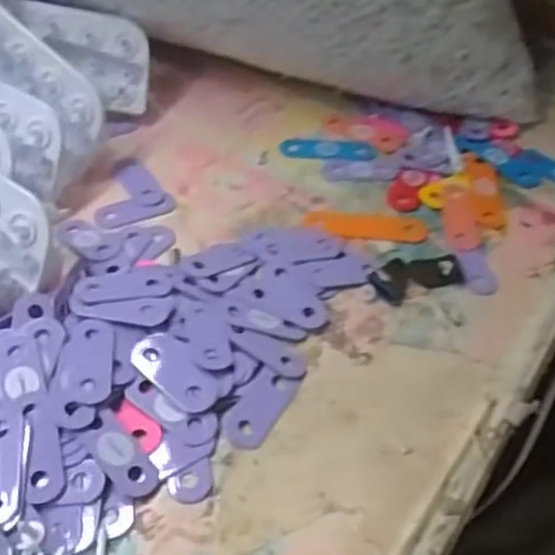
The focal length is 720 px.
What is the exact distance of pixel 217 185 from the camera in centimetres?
54.2

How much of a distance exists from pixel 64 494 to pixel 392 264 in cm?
25.3

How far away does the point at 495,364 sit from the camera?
44.2cm

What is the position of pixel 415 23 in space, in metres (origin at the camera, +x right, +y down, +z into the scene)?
(0.101, -0.187, 0.530)

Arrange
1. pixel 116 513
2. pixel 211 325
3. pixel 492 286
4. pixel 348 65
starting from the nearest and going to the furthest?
pixel 116 513, pixel 211 325, pixel 492 286, pixel 348 65

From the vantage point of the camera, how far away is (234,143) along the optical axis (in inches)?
22.77

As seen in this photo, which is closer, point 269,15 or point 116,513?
point 116,513

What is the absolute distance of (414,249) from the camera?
0.50m

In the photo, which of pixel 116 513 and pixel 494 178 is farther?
pixel 494 178

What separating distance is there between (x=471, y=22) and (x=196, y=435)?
1.263 ft

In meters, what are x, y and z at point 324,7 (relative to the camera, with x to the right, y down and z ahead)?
(0.034, -0.193, 0.516)

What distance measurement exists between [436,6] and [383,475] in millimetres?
343

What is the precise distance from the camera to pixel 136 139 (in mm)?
568

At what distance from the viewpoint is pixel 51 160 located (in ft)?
1.59

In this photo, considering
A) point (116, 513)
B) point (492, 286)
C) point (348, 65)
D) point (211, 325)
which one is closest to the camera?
point (116, 513)

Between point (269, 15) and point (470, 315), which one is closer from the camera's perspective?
point (470, 315)

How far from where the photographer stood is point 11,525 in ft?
1.11

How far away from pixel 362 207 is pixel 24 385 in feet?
0.90

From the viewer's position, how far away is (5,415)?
1.201 feet

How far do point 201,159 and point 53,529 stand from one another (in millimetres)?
308

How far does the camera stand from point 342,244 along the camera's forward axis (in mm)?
499

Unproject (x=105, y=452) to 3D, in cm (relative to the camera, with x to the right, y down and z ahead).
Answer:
(-8.9, 9.0, 36.8)

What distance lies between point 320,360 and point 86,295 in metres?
0.14
